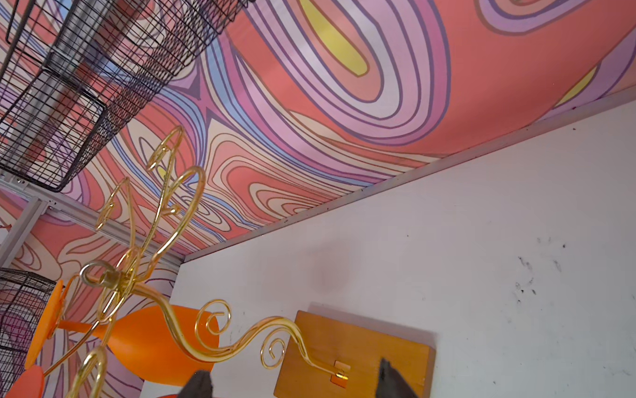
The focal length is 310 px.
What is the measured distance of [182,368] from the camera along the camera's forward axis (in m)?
0.34

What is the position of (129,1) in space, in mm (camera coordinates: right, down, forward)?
(-223, -217, 358)

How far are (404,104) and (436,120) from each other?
5.6 cm

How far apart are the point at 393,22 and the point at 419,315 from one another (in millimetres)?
339

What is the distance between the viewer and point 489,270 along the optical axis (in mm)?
394

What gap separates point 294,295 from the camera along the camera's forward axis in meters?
0.56

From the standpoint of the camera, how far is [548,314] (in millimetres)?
341

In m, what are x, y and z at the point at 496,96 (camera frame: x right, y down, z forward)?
(0.235, -0.126, 0.443)

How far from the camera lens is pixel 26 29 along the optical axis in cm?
42.0

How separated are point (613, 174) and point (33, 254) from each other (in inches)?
40.44

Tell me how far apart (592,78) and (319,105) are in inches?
13.27

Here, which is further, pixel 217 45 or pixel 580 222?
pixel 217 45

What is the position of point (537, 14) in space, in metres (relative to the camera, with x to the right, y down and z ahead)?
(0.235, -0.185, 0.367)

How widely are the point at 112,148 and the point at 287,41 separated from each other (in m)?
0.43

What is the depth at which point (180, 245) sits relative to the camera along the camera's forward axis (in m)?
0.90

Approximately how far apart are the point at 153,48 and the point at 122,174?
0.34m

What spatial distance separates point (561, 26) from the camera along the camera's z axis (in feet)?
1.23

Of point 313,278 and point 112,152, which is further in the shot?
point 112,152

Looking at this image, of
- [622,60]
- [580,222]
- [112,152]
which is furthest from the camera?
[112,152]

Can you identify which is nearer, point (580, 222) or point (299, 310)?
point (580, 222)

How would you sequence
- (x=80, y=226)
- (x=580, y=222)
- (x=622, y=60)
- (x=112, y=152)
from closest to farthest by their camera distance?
(x=580, y=222), (x=622, y=60), (x=112, y=152), (x=80, y=226)

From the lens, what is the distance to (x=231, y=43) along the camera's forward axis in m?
0.42

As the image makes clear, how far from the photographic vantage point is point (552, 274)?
35.7 cm
